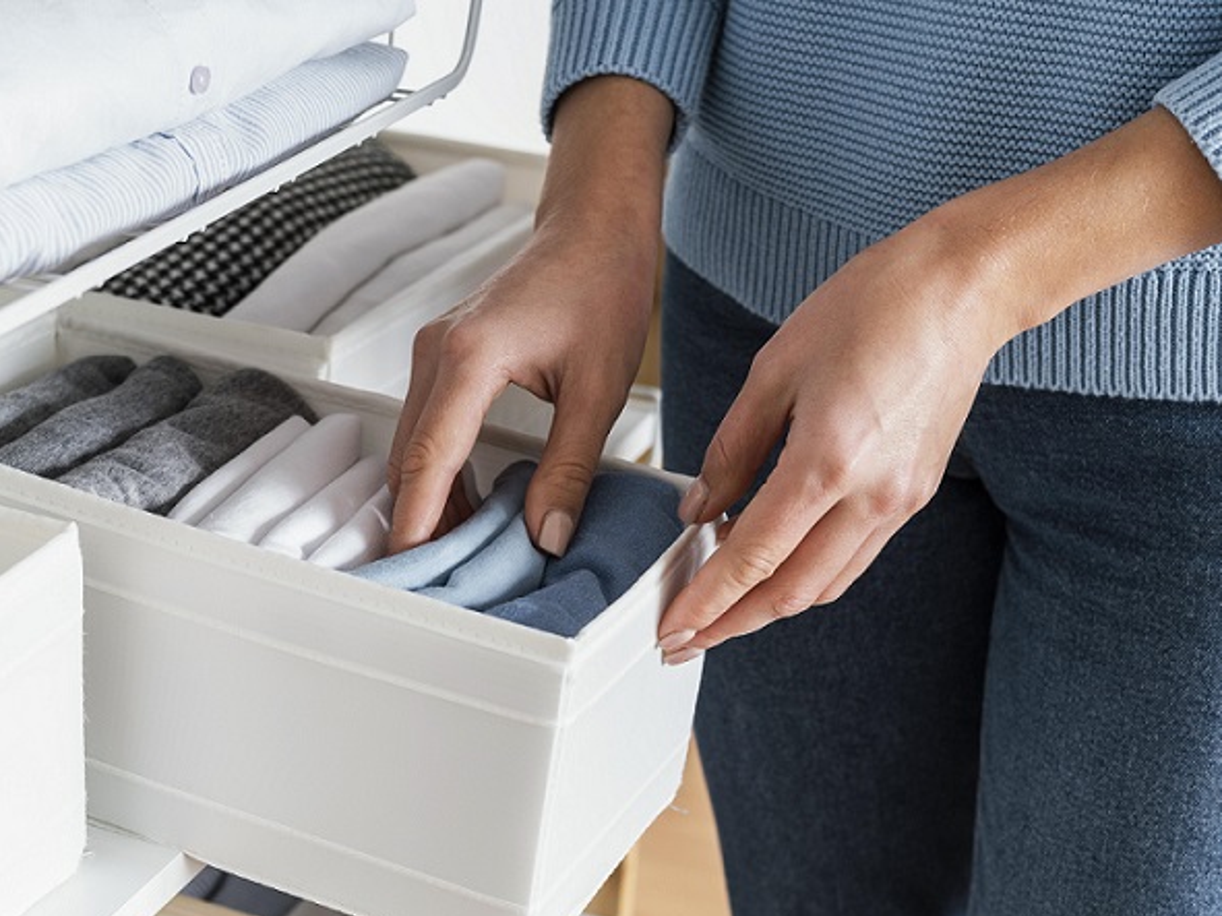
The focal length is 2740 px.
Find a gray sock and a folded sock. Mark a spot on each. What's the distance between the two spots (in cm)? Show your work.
Gray sock: pixel (191, 443), depth: about 104.6 cm
Folded sock: pixel (261, 234), depth: about 136.8 cm
Gap in the image plane: about 12.0 cm
Depth gap = 136.8 - 104.6 = 32.2 cm
Total distance = sqrt(gap in the image plane^2 + depth gap^2) = sqrt(12.0^2 + 32.2^2) = 34.4 cm
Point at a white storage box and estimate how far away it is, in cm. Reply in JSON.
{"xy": [340, 699], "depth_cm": 94.3}
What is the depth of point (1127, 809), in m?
1.09
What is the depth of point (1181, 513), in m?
1.06
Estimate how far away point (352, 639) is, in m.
0.93
